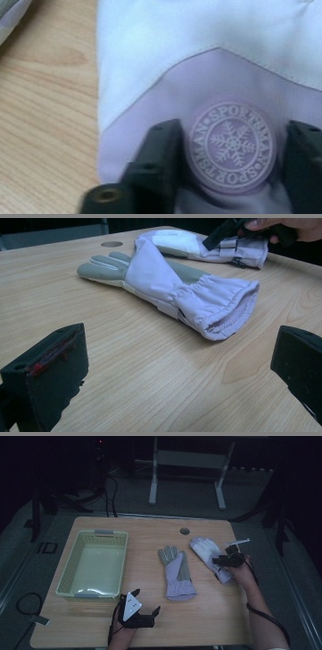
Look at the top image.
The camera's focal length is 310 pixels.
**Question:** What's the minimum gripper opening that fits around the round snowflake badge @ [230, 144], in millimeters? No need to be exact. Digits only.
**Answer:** 25

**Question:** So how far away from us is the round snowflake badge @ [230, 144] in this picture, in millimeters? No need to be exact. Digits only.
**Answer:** 89

